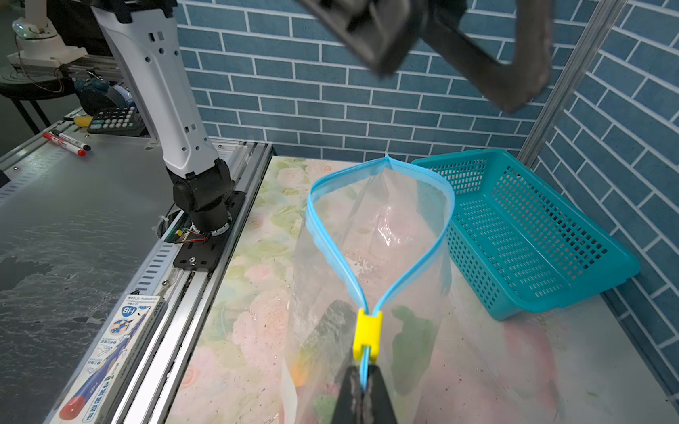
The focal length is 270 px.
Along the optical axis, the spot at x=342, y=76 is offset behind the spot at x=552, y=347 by 0.26 m.
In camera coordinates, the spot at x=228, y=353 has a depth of 0.40 m.
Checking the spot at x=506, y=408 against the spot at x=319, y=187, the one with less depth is the spot at x=319, y=187.
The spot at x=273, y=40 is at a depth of 0.63 m.
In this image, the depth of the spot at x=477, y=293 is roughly 0.46 m.
